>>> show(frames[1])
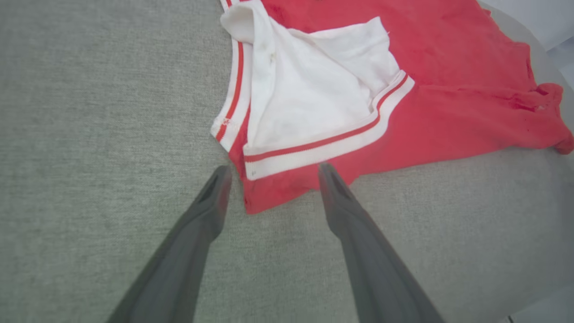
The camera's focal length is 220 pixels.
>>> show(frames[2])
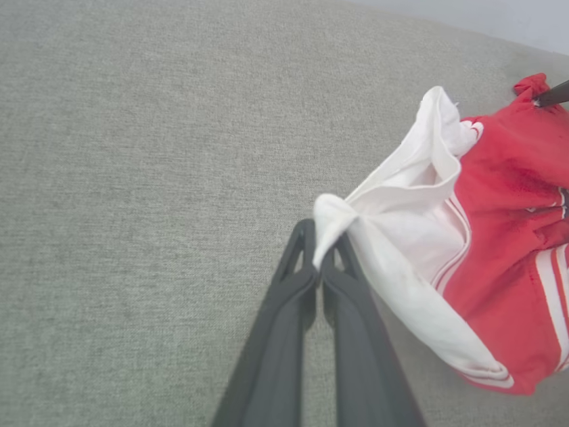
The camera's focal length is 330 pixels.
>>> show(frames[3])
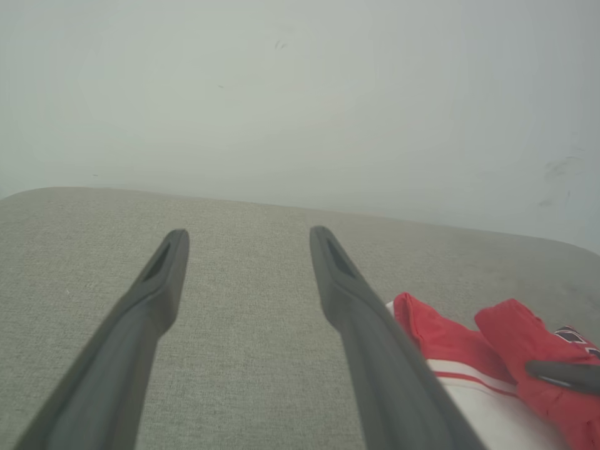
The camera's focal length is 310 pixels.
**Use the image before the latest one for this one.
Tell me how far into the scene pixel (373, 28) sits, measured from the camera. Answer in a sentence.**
The depth is 34.8cm.

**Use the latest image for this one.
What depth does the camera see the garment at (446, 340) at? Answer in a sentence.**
The depth is 27.7cm.

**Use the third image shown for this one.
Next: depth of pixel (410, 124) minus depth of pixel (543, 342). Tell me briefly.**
46.3cm more distance.

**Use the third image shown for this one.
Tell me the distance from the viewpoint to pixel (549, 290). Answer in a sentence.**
I'd estimate 44.4cm.

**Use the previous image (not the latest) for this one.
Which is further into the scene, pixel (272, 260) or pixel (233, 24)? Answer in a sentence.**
Pixel (233, 24) is further away.

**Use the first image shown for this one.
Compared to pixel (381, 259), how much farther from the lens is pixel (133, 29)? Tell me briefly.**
Roughly 8.7cm.

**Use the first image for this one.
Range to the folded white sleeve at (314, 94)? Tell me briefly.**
15.1cm or so.

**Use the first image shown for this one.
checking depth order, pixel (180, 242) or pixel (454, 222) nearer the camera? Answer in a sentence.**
The closer one is pixel (180, 242).

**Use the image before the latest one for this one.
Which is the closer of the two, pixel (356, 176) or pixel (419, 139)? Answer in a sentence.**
Pixel (419, 139) is closest.

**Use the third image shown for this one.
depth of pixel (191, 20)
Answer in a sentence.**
It's roughly 53.4cm from the lens.

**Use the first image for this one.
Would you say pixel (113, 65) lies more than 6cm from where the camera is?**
Yep

